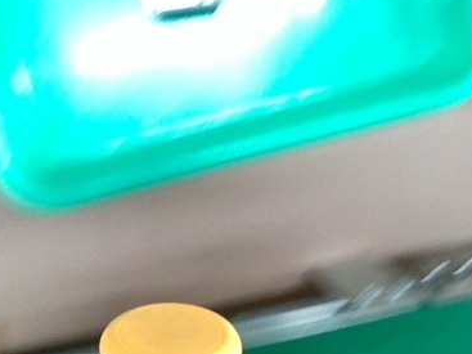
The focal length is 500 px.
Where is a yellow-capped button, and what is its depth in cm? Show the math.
Pixel: (169, 348)
Edge pixels: (99, 349), (241, 349)
Size in the image = 241 - 99 = 142 px
Actual size: about 4.0 cm
Distance = focal length * actual size / size in the image = 500 * 4.0 / 142 = 14.1 cm
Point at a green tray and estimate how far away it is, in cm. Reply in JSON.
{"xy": [94, 99], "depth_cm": 25.5}
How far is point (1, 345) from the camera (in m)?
0.285
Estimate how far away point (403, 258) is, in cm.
28.2
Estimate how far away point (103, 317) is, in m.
0.283
